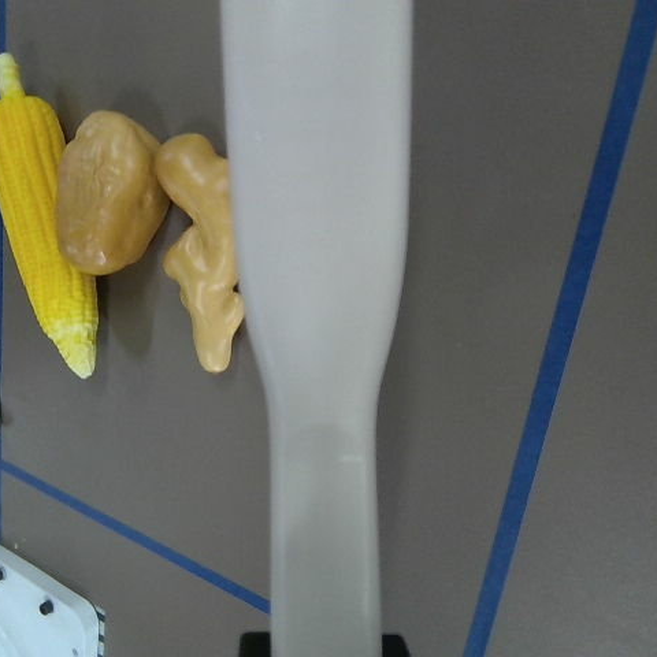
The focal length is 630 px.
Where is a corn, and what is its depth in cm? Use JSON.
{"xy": [22, 136], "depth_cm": 39.1}
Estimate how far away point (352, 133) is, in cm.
11.8
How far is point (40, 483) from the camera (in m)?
0.505
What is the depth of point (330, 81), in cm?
11.6
